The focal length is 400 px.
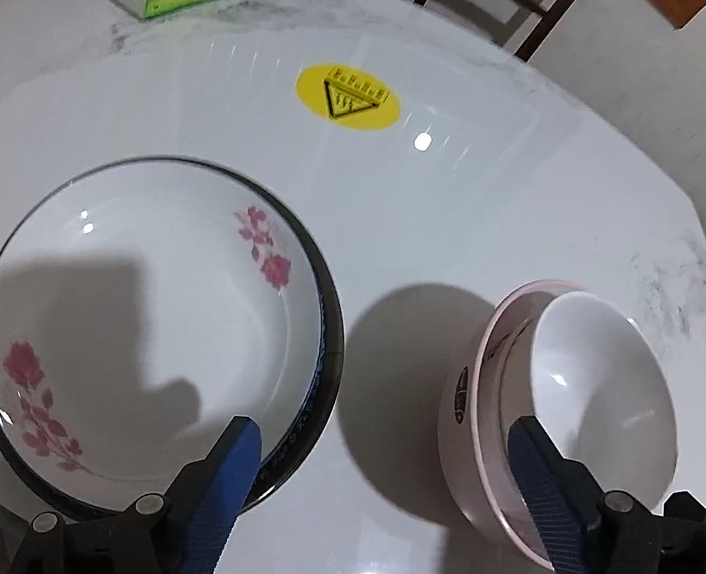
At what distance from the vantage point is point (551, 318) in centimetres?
16.9

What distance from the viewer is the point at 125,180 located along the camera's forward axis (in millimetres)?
187

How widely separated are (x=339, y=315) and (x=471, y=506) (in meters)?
0.12

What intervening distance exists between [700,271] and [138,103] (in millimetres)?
783

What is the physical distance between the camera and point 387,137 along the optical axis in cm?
32.4

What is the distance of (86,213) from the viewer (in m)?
0.18

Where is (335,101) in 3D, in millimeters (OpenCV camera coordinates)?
(-18, -162, 326)

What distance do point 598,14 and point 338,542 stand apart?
1.34 metres

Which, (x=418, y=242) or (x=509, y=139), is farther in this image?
(x=509, y=139)

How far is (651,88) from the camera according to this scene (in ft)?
3.06

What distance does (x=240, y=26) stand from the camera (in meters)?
0.34

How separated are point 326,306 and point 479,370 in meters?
0.09

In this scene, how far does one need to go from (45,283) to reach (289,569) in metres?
0.20

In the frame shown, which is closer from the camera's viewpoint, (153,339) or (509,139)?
(153,339)

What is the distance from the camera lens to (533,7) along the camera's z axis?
77.4cm

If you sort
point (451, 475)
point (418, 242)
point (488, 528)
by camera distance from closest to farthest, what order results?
point (488, 528) → point (451, 475) → point (418, 242)

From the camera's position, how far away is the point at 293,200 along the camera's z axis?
263mm

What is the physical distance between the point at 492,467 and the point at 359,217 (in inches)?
7.33

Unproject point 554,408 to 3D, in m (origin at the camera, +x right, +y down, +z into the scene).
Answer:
(0.113, 0.067, 0.198)

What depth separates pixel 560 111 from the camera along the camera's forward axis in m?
0.50

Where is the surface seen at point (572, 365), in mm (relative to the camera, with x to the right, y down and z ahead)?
(122, 42, 197)

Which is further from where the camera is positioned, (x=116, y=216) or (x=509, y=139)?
(x=509, y=139)

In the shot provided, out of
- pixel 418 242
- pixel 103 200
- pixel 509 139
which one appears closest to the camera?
pixel 103 200
